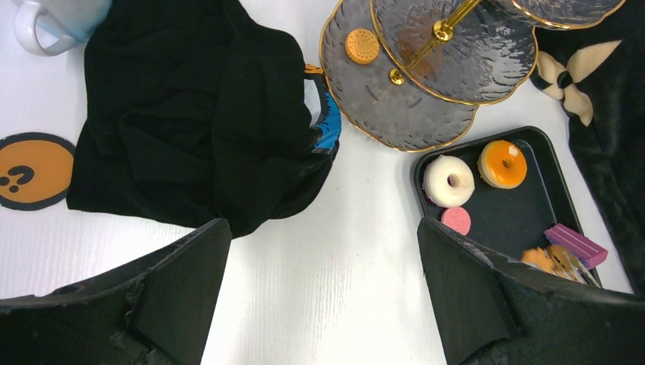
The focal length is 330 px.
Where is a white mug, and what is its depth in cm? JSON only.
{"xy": [70, 18], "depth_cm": 32.5}
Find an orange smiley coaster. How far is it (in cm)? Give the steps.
Location: (36, 153)
Opposite edges: (37, 132), (37, 209)
Apparent size = 209 - 132 = 77 px
Physical size ~ 8.2 cm
Depth = focal length * physical size / apparent size = 330 * 8.2 / 77 = 35.1 cm
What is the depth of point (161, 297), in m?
0.086
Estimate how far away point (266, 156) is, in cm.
33.0
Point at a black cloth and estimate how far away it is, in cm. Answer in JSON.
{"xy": [193, 148], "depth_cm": 33.8}
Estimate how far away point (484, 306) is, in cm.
8.7
